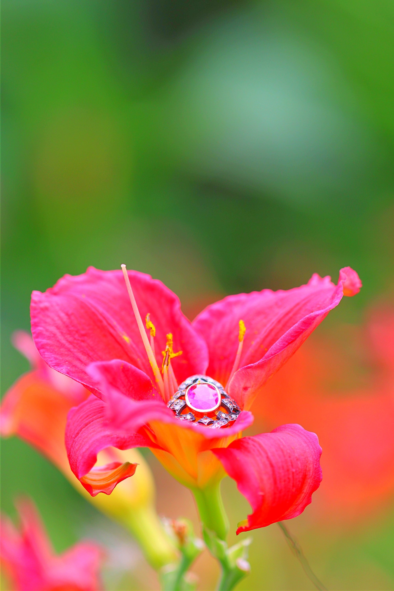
1. Along the viewing direction, how far away is the ruffled petal at (110, 324)?
[A] 40 cm [B] 24 cm [C] 14 cm [D] 67 cm
B
2. Quick one: depth of the curled petal edge at (273, 473)?
[A] 43 cm [B] 9 cm [C] 95 cm [D] 20 cm
D
3. Quick one: depth of the flower petal at (142, 431)?
[A] 5 cm [B] 22 cm [C] 10 cm [D] 46 cm
B
